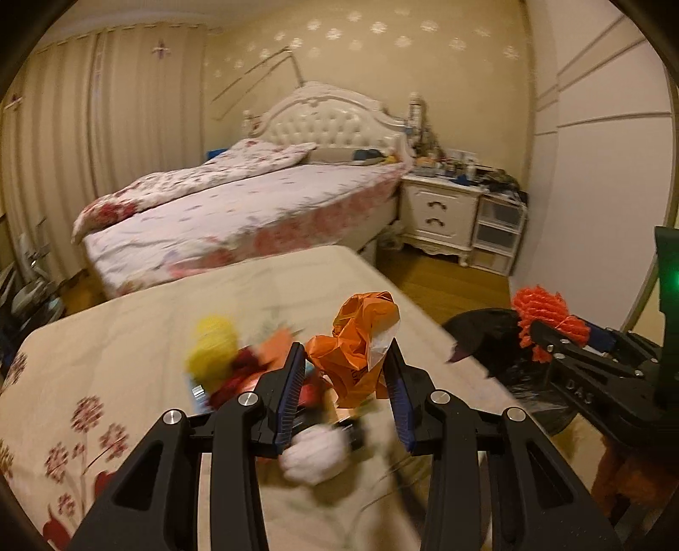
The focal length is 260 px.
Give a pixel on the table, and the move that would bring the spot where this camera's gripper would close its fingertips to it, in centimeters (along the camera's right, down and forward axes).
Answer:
(149,331), offset (-26.2, 2.8, 14.6)

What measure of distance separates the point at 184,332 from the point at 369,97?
7.210 ft

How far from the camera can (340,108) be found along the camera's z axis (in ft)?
5.984

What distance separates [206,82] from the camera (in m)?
2.061

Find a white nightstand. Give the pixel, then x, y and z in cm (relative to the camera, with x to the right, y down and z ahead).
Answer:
[441,216], at (64.0, -44.4, 157.3)

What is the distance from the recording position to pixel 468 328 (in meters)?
0.408

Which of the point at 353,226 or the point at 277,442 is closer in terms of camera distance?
the point at 277,442

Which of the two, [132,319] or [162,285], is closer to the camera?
[132,319]

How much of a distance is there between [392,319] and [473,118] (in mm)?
2075

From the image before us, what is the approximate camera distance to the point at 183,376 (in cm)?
22.5

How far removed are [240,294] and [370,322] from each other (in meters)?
0.288

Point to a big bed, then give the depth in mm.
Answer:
(238, 208), 780 mm

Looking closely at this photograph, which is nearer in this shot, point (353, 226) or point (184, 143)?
point (353, 226)

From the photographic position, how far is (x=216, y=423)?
63mm

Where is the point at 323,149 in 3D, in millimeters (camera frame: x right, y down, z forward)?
(-152, -1027, 1788)

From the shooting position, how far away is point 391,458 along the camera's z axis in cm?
16.5

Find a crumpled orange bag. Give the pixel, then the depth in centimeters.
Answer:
[361, 339], 11.3 centimeters

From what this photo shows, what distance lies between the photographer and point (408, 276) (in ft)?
5.130

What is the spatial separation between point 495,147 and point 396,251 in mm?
1134

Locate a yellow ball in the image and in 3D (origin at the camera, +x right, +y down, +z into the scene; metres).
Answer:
[212,352], at (-0.117, 0.061, 0.208)

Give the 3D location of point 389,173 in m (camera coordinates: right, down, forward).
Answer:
(0.278, -0.680, 1.467)

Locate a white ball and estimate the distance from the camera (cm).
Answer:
(316, 454), 14.1 cm

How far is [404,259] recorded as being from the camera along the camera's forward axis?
1732 mm
